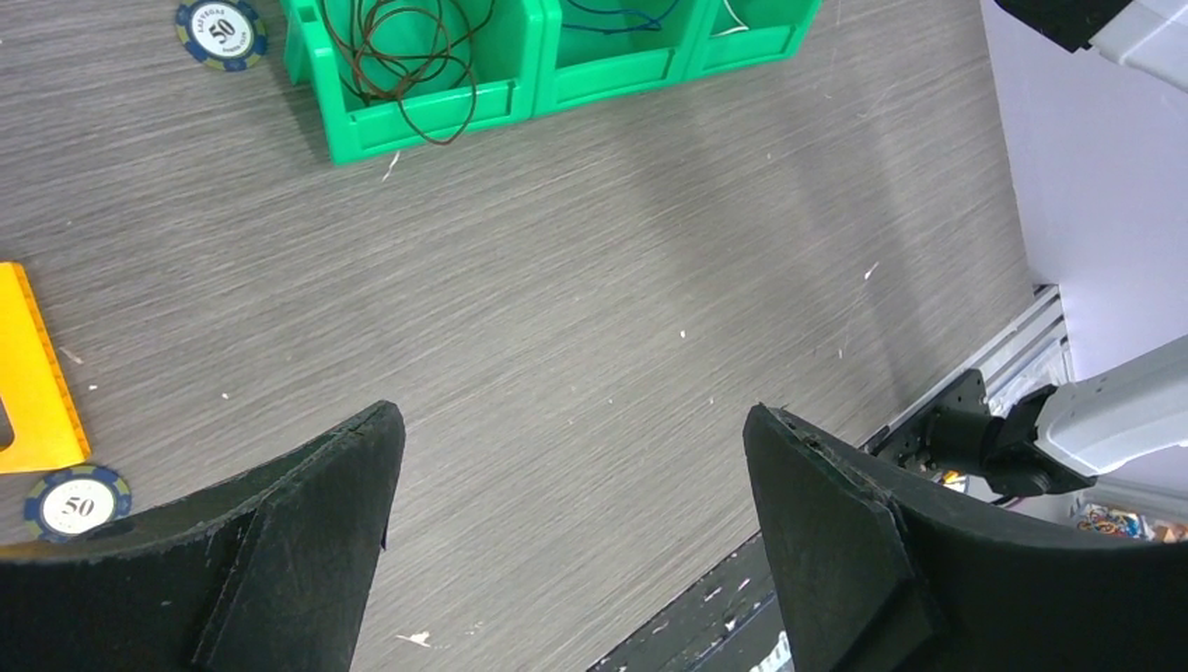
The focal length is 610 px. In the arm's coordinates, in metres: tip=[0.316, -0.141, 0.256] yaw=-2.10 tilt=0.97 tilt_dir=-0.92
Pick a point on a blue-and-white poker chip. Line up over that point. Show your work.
Blue-and-white poker chip: at (212, 38)
Where the gripper would land: (387, 366)
Error right in the image ≈ -0.091 m
Error up in the image ≈ 0.173 m
Image right, in the arm's axes = (cos(yaw), sin(yaw)) = (cos(-2.10), sin(-2.10)) = (-0.505, -0.863)
Image up, in the arm's axes = (-sin(yaw), cos(yaw)) = (0.863, -0.505)
Move = error right · image right + error up · image up = -0.091 · (-0.505, -0.863) + 0.173 · (0.863, -0.505) = (0.195, -0.009) m
Target = tip + move = (0.316, -0.141) + (0.195, -0.009) = (0.511, -0.150) m
Distance to move = √(0.195² + (-0.009)²) = 0.195 m
Already lined up (within 0.02 m)? 0.195 ≥ 0.02, so no
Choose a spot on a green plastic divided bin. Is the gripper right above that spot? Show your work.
Green plastic divided bin: at (369, 132)
Where the gripper would land: (387, 366)
Error right in the image ≈ -0.018 m
Error up in the image ≈ 0.126 m
Image right, in the arm's axes = (cos(yaw), sin(yaw)) = (cos(-2.10), sin(-2.10)) = (-0.505, -0.863)
Image up, in the arm's axes = (-sin(yaw), cos(yaw)) = (0.863, -0.505)
Move = error right · image right + error up · image up = -0.018 · (-0.505, -0.863) + 0.126 · (0.863, -0.505) = (0.118, -0.048) m
Target = tip + move = (0.316, -0.141) + (0.118, -0.048) = (0.434, -0.189) m
Distance to move = √(0.118² + (-0.048)²) = 0.127 m
Lined up (within 0.02 m)? 0.127 ≥ 0.02, so no
